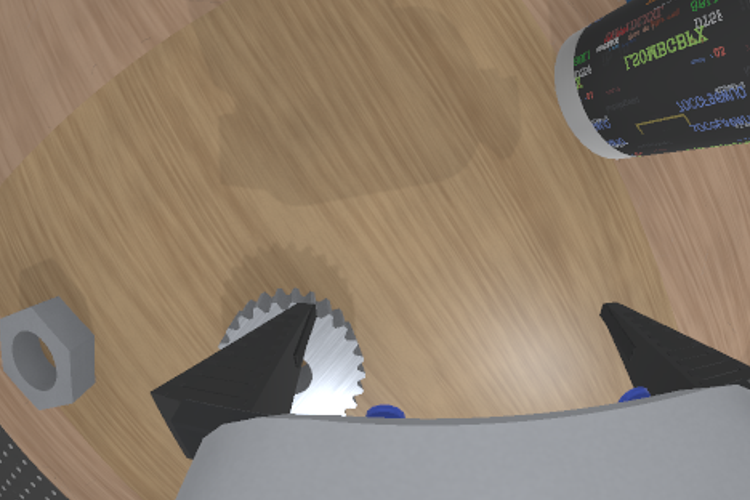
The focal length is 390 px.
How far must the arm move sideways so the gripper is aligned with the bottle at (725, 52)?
3.0 inches right.
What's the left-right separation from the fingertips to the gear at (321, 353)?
1.7 inches left.
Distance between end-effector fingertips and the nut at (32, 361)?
~6.8 inches.
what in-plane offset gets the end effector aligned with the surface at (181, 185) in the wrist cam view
3.8 inches left, 0.9 inches up.
